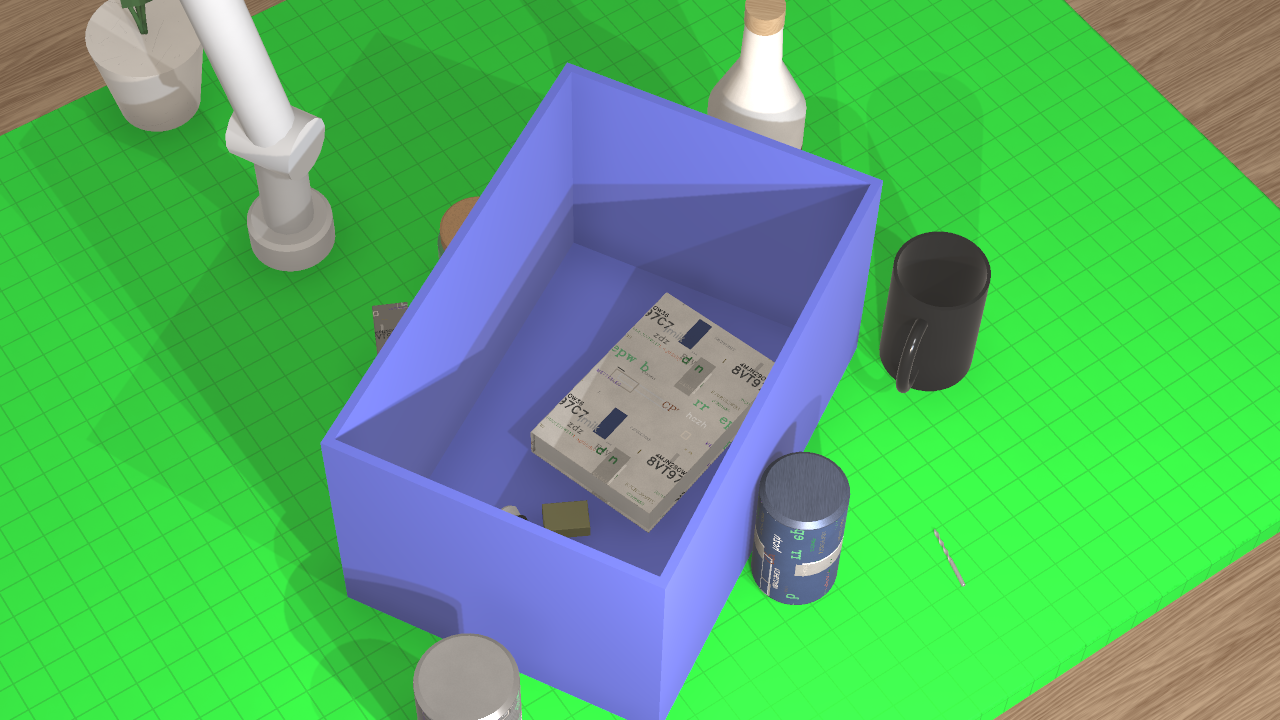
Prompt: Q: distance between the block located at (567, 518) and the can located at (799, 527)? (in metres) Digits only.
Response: 0.21

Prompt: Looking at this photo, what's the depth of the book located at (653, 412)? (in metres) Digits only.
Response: 1.91

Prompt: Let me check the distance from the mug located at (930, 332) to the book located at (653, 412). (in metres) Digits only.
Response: 0.22

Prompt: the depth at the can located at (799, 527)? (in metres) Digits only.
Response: 1.76

